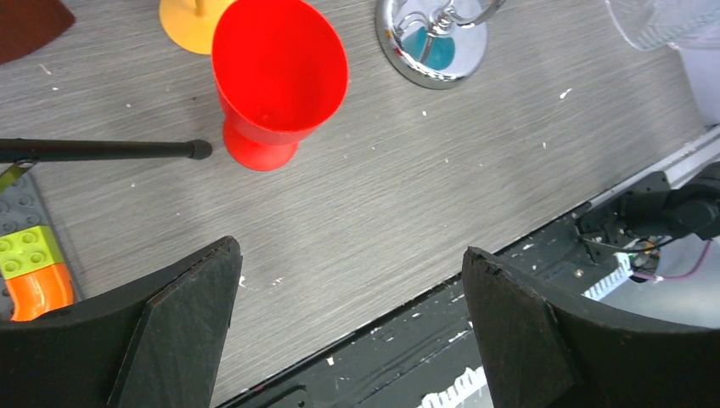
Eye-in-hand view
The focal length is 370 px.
Prompt: Splitting the photo down the middle, which half would be wrong to throw away if the part of the toy brick plate at column 23, row 212 is needed, right or left? Format: JSON
Response: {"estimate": "left"}

Prompt: Sliding the camera sideways to get the toy brick plate at column 23, row 212 out of the shot quickest, which way should it move, left or right? Format: JSON
Response: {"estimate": "right"}

